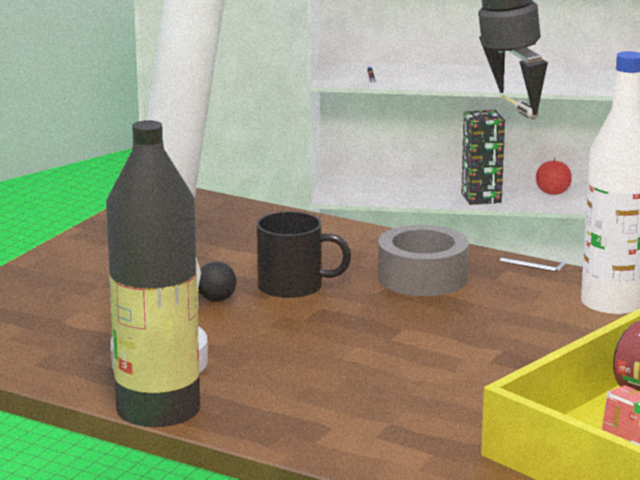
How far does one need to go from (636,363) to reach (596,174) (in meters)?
0.310

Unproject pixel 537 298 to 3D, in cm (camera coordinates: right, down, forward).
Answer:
(25.8, 6.9, 214.1)

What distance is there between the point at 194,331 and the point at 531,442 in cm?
36.0

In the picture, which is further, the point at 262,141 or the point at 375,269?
the point at 262,141

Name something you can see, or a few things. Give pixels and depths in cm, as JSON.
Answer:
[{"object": "ball", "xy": [217, 281], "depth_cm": 210.5}]

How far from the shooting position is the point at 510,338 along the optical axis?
2040 millimetres

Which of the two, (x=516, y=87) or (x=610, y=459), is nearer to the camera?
(x=610, y=459)

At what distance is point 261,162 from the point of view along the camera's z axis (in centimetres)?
371.5

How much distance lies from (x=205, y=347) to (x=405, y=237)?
0.362 meters

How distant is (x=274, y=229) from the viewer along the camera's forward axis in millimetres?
2184

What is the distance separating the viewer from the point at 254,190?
3723 mm

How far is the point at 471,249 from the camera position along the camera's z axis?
2280 millimetres

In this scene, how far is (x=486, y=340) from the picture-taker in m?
2.035

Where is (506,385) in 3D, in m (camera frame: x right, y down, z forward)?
(0.183, 0.143, 1.773)

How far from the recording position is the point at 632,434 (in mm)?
1739

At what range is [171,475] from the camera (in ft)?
10.924

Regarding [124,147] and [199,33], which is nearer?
[199,33]

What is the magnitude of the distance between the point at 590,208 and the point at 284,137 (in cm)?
171.7
